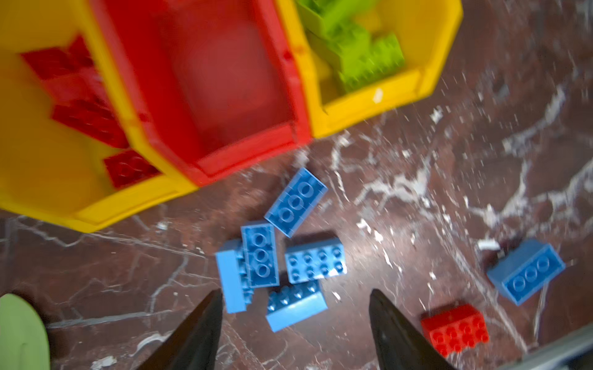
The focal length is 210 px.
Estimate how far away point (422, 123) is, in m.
0.231
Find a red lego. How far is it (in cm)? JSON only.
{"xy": [456, 329], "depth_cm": 24.0}
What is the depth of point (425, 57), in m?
0.179
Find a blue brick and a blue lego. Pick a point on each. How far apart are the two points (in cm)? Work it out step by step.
Blue brick: at (297, 201), depth ≈ 21.9 cm
Blue lego: at (299, 302), depth ≈ 21.8 cm
Difference in the image plane ≈ 9.9 cm
Depth difference = 21.9 - 21.8 = 0.1 cm
Straight-line distance = sqrt(difference in the image plane^2 + depth difference^2) = sqrt(9.9^2 + 0.1^2) = 9.9 cm
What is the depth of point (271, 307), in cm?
22.2
